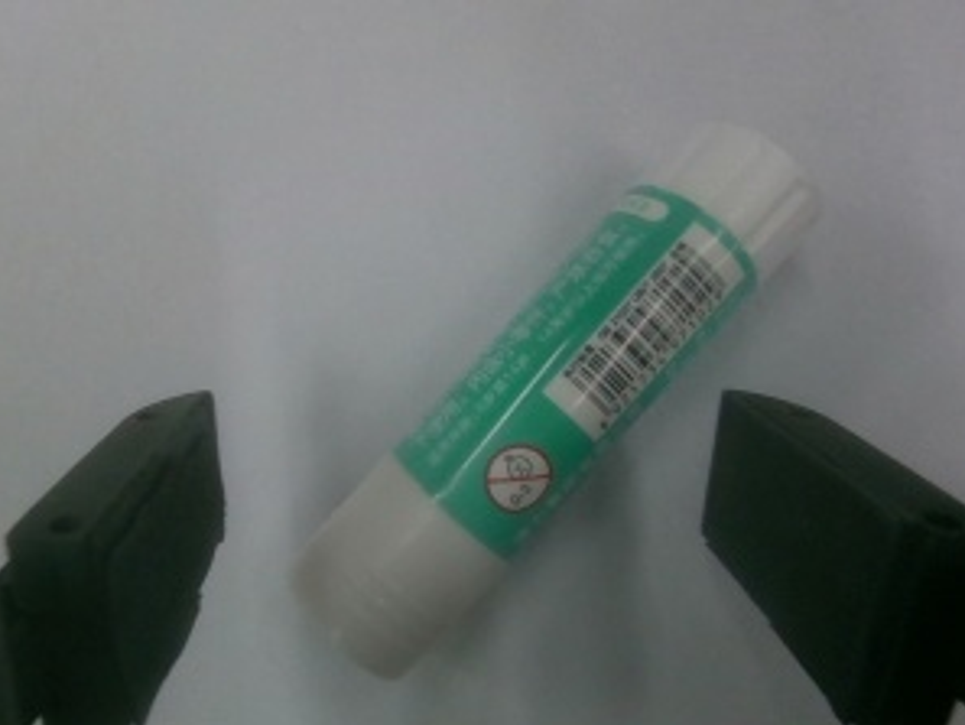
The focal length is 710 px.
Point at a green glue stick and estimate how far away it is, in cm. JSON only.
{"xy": [407, 554], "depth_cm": 10.4}
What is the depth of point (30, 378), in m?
0.145
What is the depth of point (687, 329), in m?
0.102
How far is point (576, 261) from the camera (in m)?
0.108
